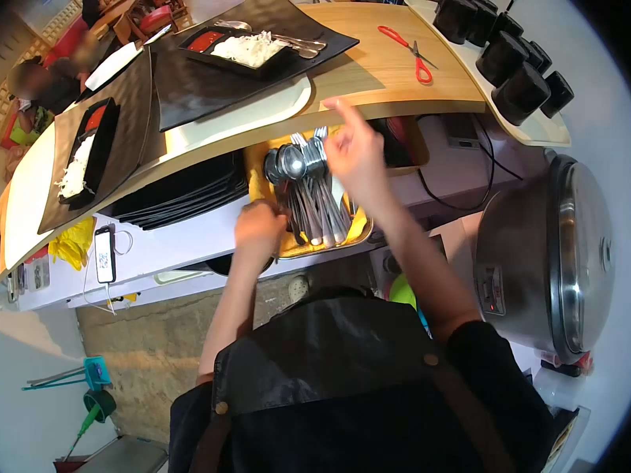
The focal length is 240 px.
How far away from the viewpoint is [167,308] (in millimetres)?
1306

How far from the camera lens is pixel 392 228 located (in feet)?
0.894

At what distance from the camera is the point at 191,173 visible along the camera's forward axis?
0.476 meters

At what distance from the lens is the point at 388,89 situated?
271 mm

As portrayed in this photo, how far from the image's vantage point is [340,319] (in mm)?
250

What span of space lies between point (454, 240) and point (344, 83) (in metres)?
0.428

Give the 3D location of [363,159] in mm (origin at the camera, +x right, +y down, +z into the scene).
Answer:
(53, -84, 251)

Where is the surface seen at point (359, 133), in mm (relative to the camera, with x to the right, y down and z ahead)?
(50, -113, 245)

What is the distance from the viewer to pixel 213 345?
30.2cm

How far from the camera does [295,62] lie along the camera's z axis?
241mm

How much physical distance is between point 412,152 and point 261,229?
356 mm

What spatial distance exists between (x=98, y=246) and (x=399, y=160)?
782mm

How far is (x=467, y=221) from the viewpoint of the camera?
1.505 ft

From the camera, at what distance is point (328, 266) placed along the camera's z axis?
133.9 cm

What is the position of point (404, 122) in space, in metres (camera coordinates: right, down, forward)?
(0.201, -0.251, 0.466)
